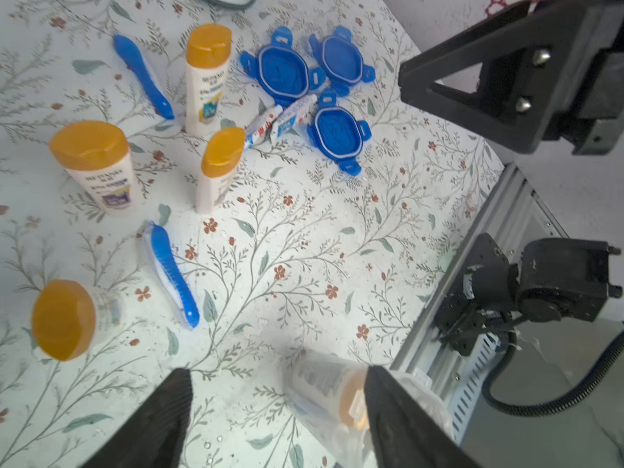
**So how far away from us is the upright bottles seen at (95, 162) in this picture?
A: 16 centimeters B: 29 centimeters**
A

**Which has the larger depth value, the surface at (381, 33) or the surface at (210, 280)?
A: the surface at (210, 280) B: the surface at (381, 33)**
B

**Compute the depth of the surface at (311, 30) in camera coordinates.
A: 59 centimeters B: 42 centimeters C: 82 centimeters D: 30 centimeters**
B

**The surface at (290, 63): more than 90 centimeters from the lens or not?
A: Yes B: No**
B

